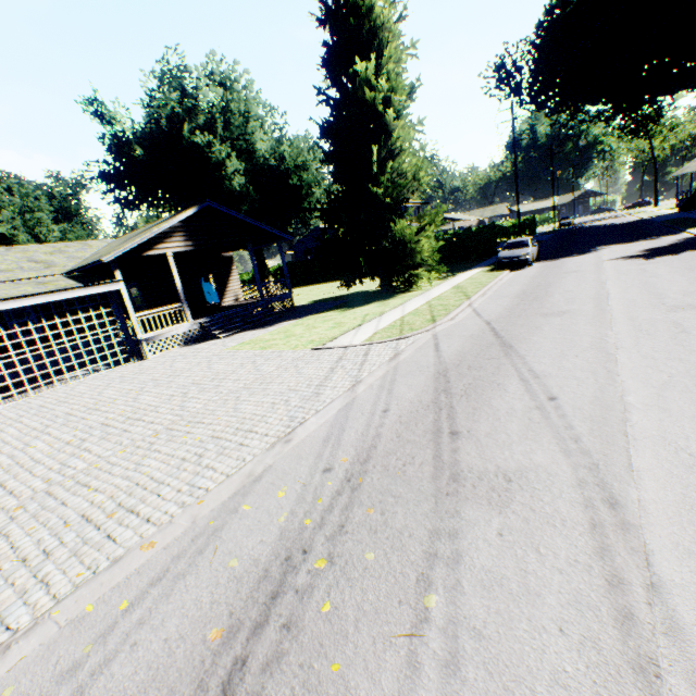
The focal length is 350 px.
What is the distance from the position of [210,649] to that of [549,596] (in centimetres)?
272

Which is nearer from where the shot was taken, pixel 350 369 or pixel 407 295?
pixel 350 369

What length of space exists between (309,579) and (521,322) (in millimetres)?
9051

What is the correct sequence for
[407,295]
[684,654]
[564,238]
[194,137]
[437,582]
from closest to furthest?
1. [684,654]
2. [437,582]
3. [407,295]
4. [194,137]
5. [564,238]

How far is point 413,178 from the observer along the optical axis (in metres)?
19.4

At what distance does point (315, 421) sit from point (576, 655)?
15.2 feet

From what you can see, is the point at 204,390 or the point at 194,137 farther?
the point at 194,137

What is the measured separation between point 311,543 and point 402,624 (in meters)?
1.25

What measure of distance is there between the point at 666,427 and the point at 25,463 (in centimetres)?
1104

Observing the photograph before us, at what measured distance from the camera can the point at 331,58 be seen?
725 inches

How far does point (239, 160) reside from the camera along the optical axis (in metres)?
29.5

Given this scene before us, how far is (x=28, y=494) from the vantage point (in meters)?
5.89

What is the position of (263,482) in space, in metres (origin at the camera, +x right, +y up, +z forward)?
(-1.18, -1.88, 4.86)

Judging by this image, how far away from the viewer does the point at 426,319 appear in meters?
12.3

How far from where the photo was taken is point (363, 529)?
3709 millimetres

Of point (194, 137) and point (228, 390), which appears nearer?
point (228, 390)

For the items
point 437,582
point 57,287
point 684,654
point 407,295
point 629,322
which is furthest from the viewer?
point 407,295

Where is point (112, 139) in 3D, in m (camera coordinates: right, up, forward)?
(-19.62, 17.35, 29.00)

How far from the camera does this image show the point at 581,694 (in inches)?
83.7

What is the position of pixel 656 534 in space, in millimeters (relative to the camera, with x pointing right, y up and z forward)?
(2684, -1624, 3029)

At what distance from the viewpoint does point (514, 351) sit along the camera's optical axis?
25.7 ft

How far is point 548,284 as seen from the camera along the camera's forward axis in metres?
14.6

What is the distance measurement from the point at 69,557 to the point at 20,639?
38.4 inches
